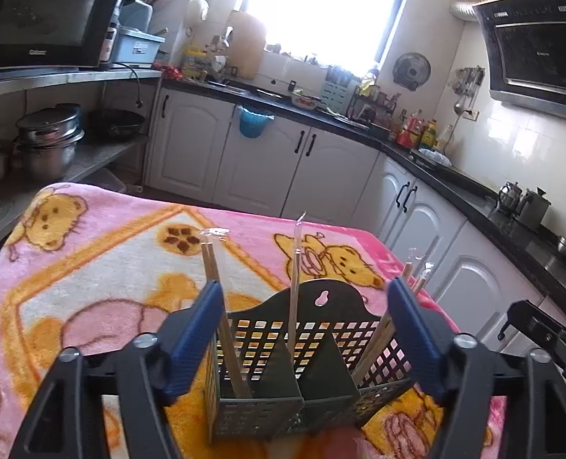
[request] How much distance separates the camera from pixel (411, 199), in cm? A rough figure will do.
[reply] 113 cm
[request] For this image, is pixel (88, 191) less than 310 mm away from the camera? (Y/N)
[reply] N
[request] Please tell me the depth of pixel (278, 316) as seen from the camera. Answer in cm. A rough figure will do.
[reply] 23 cm
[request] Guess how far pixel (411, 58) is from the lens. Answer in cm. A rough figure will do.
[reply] 167 cm
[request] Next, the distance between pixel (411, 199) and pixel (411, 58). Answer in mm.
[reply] 1311 mm
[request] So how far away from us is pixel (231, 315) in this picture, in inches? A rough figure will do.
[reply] 9 in
